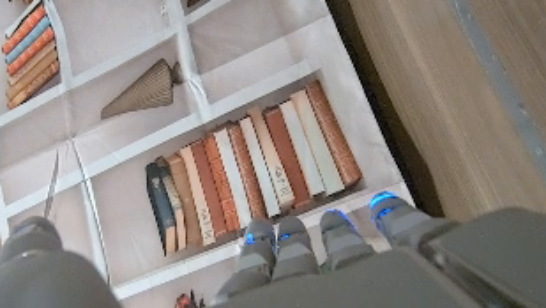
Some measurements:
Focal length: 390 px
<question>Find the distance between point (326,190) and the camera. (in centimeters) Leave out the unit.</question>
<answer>47.9</answer>
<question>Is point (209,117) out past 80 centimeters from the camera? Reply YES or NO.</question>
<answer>NO</answer>
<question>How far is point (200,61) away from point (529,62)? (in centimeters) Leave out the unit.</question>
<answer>38.7</answer>
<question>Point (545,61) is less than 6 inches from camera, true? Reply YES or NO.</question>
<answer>NO</answer>
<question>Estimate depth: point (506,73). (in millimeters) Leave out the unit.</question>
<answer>274</answer>
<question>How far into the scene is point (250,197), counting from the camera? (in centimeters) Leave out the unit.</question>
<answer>49.3</answer>
